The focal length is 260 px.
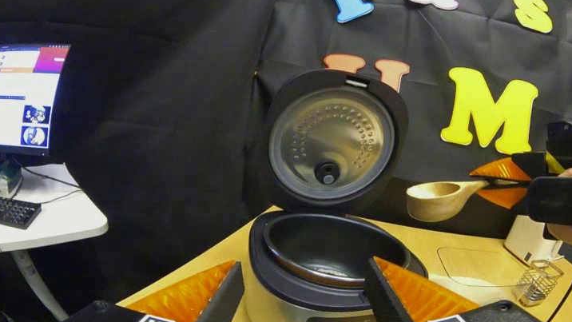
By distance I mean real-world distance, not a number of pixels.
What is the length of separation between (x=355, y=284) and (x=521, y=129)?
77.2 cm

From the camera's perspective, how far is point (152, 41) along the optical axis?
0.666 meters

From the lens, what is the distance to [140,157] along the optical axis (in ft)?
2.466

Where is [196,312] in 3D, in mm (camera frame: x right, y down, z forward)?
(-40, 73, 86)

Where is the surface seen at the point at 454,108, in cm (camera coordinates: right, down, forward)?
(52.9, -19.1, 65.8)

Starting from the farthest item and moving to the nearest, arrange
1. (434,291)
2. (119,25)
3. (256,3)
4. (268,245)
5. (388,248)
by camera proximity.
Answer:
(256,3) → (119,25) → (388,248) → (268,245) → (434,291)

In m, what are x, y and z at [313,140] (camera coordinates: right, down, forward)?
(0.039, -0.033, 0.356)

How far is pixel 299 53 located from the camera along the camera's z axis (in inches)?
35.88

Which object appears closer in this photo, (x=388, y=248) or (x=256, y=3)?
(x=388, y=248)

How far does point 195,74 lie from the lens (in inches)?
31.85

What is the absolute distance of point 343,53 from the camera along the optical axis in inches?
33.89

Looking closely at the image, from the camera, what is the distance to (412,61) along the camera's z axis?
730 mm

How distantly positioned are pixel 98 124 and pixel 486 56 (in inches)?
50.60

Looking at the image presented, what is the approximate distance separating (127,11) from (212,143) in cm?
62.4

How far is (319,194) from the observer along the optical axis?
0.383m

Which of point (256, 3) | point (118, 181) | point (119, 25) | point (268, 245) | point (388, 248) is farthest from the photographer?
point (256, 3)

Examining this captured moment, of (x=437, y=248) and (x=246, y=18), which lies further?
(x=246, y=18)

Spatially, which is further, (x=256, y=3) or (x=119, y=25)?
(x=256, y=3)

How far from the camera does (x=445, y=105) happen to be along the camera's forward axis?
2.211ft

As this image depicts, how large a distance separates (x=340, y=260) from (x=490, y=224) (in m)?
0.653

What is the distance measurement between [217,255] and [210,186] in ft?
1.714

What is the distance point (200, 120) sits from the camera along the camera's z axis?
33.73 inches

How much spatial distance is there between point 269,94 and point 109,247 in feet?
2.910
